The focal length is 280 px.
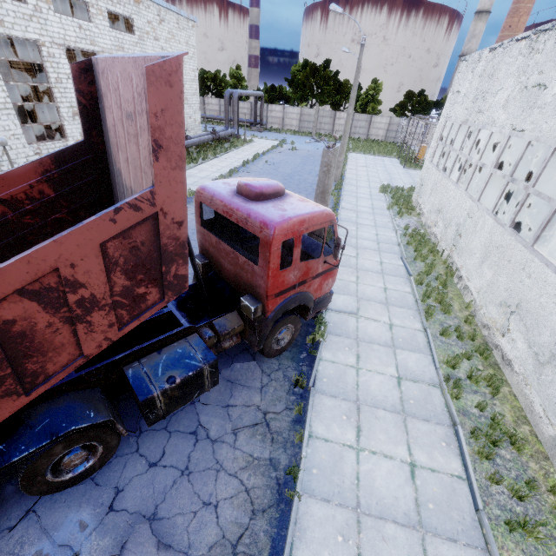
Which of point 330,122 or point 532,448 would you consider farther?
point 330,122

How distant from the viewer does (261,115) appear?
43.7 meters

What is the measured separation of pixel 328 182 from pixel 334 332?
4.15 meters

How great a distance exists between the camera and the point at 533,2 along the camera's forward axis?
5578 centimetres

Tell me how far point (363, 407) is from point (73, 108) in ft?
80.5

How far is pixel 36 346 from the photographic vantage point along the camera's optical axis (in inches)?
117

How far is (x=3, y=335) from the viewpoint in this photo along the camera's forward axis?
2.73m

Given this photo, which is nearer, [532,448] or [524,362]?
[532,448]

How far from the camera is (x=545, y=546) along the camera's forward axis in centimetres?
443

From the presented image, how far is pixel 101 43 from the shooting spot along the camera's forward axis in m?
19.7

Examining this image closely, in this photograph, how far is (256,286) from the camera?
222 inches

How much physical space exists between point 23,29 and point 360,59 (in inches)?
762

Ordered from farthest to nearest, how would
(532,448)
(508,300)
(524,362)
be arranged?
(508,300) > (524,362) > (532,448)

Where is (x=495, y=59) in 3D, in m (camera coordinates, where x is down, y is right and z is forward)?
(-8.87, 8.83, 11.28)

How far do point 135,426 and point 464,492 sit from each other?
6.17 m

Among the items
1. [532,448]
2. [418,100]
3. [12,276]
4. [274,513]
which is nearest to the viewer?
[12,276]

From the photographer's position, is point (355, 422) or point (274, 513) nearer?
point (274, 513)

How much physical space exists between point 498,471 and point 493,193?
17789mm

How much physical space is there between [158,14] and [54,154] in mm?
29668

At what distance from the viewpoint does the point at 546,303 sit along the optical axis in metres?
6.42

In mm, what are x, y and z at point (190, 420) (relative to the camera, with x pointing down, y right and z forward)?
(2884, -1762, 5609)

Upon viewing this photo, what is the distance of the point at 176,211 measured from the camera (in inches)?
130

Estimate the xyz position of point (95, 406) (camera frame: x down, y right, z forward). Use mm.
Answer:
(2015, -2875, 4371)
